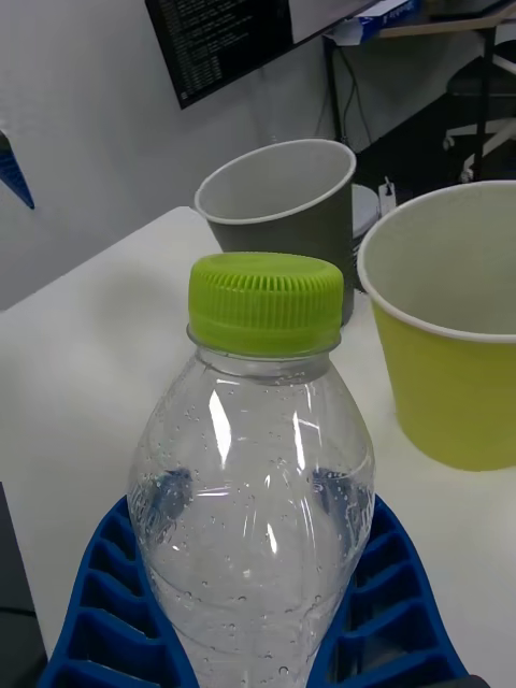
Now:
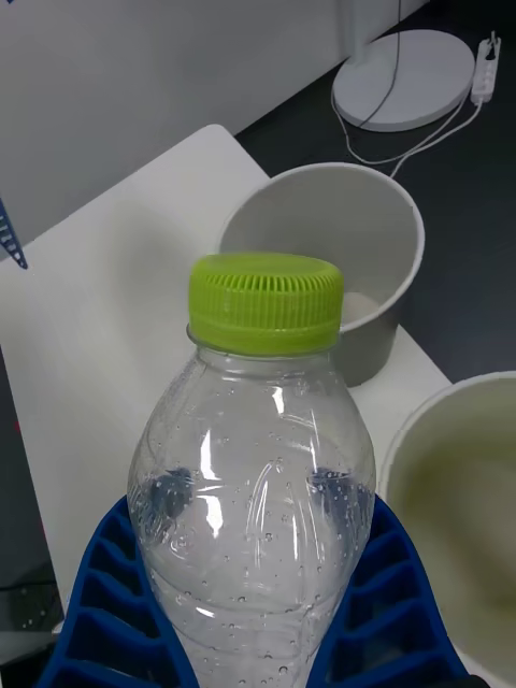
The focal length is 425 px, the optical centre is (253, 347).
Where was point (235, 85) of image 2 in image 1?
hidden
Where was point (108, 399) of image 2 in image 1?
[92, 400]
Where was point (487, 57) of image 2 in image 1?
[386, 194]
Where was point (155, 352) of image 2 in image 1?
[139, 355]
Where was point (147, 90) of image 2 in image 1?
[117, 228]
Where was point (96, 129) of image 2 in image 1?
[71, 259]
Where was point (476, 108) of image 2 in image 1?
hidden
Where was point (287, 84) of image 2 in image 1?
hidden
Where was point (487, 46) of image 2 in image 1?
[384, 188]
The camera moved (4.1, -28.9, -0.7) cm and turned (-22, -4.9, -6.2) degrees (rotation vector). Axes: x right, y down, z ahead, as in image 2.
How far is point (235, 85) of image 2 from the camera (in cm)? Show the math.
Match in image 1: hidden, so can't triangulate
Depth ~ 179.2 cm
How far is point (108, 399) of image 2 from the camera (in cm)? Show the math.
Match in image 1: (92, 400)
Lens distortion: small
With the camera's turn undone = (92, 400) rotated by (22, 4.9, 6.2) degrees = (132, 219)
Parallax in y = 219 - 399 = -180 px
Pixels from centre = 219 - 347 = -128 px
Depth = (focal length * move down - pixels from centre * move ahead) / parallax = (425 * (-28.9) - (-128) * (-0.7)) / (-180) = (-12282.5 - 89.6) / (-180) = -12372.1 / (-180) = 68.7 cm
